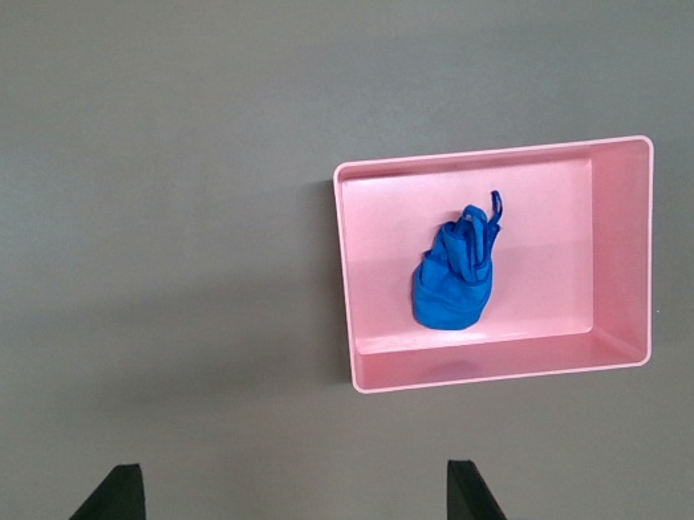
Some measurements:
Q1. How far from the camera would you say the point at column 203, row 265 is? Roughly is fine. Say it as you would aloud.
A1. Sixty-two centimetres.

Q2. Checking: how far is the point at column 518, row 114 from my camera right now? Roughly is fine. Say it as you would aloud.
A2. Sixty-one centimetres.

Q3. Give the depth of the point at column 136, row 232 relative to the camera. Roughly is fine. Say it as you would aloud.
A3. Sixty-one centimetres.

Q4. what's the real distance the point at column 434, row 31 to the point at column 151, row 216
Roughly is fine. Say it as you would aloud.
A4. Thirty-nine centimetres.

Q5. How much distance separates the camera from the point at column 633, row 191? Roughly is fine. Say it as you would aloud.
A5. Fifty-six centimetres.

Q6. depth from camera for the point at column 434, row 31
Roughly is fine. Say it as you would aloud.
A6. Sixty centimetres.

